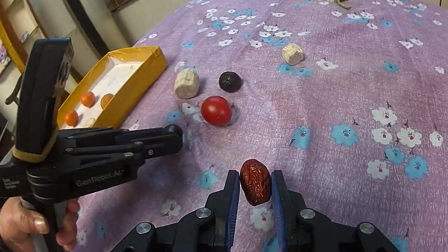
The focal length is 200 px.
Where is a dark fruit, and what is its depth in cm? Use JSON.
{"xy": [230, 82], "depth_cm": 21.6}
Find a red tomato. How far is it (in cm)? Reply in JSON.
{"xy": [216, 110], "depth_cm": 18.4}
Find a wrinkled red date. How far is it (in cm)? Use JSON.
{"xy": [255, 176], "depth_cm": 11.4}
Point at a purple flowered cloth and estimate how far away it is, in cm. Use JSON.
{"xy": [368, 127], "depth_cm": 15.9}
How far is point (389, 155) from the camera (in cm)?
13.8
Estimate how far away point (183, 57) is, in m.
0.32
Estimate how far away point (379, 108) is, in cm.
16.7
